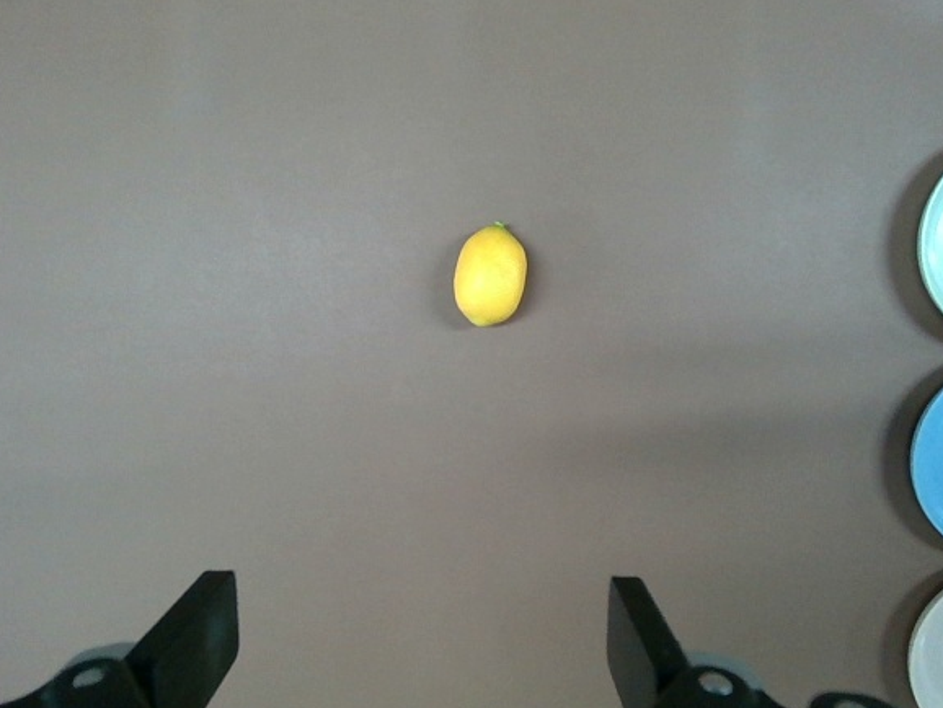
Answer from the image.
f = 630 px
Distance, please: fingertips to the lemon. About 41.3 cm
